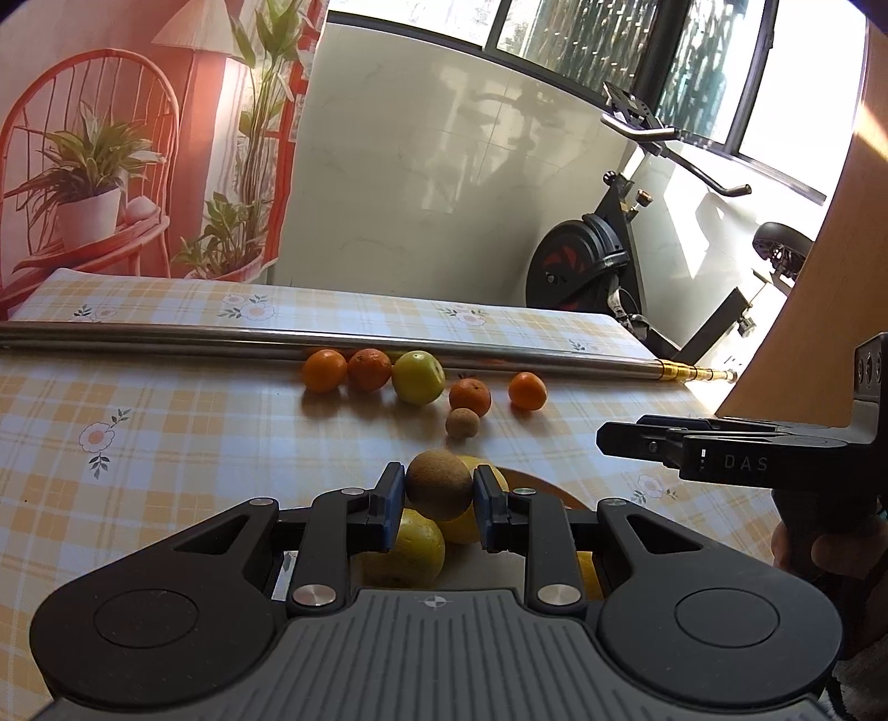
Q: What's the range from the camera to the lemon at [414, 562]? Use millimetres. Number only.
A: 200
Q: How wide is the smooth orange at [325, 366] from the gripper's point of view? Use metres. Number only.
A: 0.039
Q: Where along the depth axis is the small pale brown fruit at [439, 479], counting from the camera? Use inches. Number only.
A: 5.6
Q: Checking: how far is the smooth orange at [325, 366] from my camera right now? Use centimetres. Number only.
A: 33.1
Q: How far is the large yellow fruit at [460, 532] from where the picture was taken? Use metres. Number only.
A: 0.232
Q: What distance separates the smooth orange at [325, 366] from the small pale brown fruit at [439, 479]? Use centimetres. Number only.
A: 21.5
